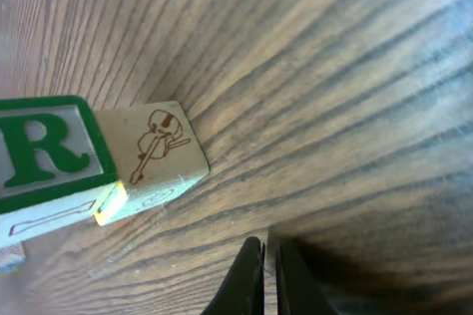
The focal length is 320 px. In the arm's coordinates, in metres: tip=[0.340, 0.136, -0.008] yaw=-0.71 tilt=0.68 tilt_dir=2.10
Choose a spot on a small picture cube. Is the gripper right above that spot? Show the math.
Small picture cube: at (36, 157)
Where the gripper would land: (287, 249)
Offset right in the picture ≈ -0.042 m
Offset up in the picture ≈ 0.032 m
Picture right, in the arm's axes = (cos(yaw), sin(yaw)) = (cos(-0.71), sin(-0.71)) = (0.758, -0.652)
Picture up, in the arm's axes = (-sin(yaw), cos(yaw)) = (0.652, 0.758)
Move = offset right · picture right + offset up · picture up = -0.042 · (0.758, -0.652) + 0.032 · (0.652, 0.758) = (-0.011, 0.052) m
Target = tip + move = (0.340, 0.136) + (-0.011, 0.052) = (0.329, 0.188) m
Length of the move = √((-0.011)² + 0.052²) = 0.053 m
Lined up (within 0.02 m)? 0.053 ≥ 0.02, so no
